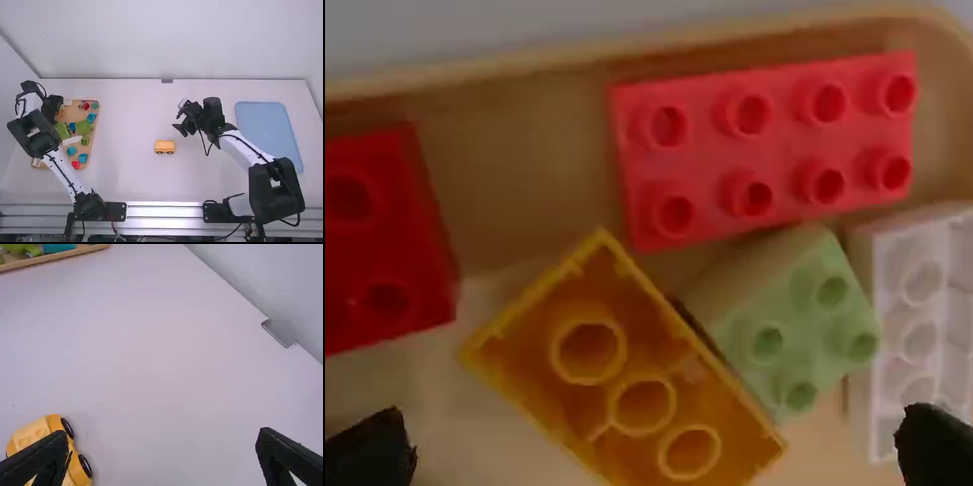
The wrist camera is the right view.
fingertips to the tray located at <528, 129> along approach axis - 28 millimetres
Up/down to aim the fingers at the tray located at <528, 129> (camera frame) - Up
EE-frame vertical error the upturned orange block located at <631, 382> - Up by 9 millimetres
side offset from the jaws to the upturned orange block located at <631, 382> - Left by 5 millimetres
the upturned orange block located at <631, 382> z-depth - 94 millimetres
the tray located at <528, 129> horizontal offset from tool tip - Left by 25 millimetres
